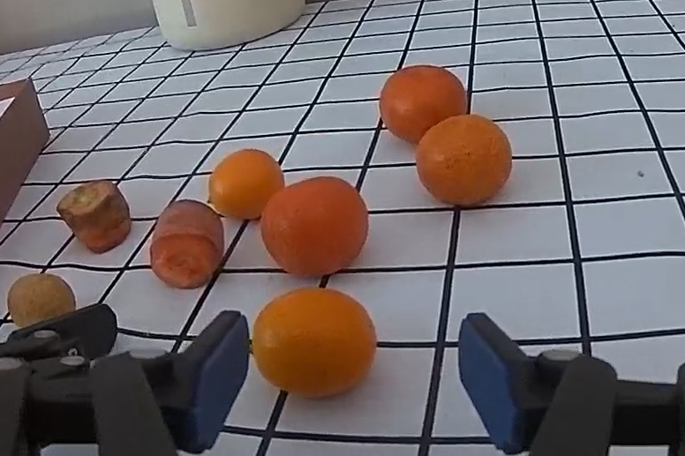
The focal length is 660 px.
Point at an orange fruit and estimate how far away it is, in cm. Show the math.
Position in the image: (314, 338)
Opposite edges: (314, 287), (314, 398)
Size in the image = 398 - 287 = 111 px
Real size ≈ 3.3 cm
Distance = focal length × real size / size in the image = 660 × 3.3 / 111 = 19.6 cm
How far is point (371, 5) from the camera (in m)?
0.570
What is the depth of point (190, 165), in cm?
35.6
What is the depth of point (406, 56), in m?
0.443
